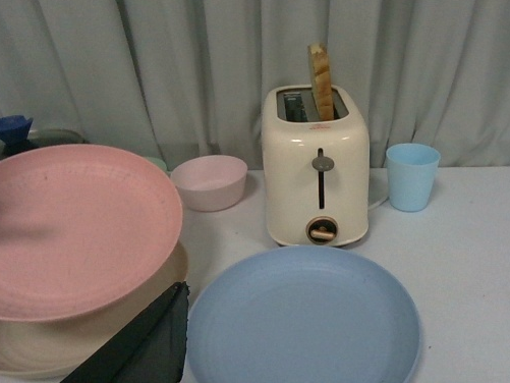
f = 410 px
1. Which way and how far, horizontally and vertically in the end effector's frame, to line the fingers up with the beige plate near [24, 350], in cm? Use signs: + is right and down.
-28.6, 26.4
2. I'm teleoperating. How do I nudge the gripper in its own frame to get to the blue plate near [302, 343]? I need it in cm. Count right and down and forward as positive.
-1.1, 25.7, 19.4
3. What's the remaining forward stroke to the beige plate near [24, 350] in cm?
18.9
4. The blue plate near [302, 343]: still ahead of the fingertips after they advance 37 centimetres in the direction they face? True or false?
false
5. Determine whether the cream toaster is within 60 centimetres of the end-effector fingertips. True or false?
true
